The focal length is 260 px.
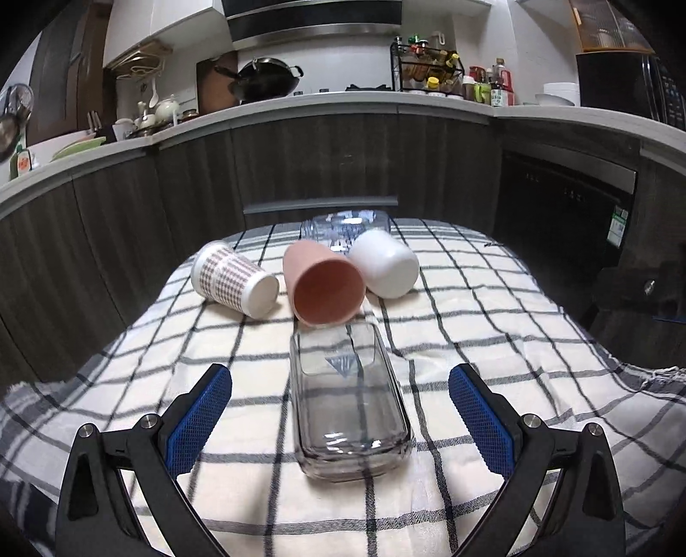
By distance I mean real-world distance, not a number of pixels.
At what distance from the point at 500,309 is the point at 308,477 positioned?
0.865ft

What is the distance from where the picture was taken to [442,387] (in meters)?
0.190

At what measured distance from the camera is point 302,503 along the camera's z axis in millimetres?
120

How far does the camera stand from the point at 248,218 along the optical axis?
3.131ft

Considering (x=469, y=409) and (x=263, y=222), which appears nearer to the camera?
(x=469, y=409)

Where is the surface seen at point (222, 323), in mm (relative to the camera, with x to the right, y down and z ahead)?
(-131, 37, 272)

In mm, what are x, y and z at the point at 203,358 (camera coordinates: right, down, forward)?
(-133, 66, 227)

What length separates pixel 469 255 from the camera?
385 millimetres

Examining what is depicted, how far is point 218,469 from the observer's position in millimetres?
135

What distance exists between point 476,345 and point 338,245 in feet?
0.696

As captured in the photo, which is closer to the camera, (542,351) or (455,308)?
(542,351)

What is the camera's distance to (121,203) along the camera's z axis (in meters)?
0.653

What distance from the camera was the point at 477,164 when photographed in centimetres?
80.1

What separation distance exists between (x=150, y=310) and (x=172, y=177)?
847 millimetres

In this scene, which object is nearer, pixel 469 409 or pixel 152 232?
pixel 469 409

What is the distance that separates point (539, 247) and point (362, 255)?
26.85 inches

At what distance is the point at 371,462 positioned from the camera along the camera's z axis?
4.47 inches

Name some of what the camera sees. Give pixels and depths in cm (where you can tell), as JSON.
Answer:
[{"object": "white cup", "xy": [386, 268], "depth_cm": 26.7}, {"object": "pink cup", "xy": [324, 285], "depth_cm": 26.9}, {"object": "clear glass cup", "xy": [350, 403]}, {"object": "patterned paper cup", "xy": [232, 279], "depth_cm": 25.8}]
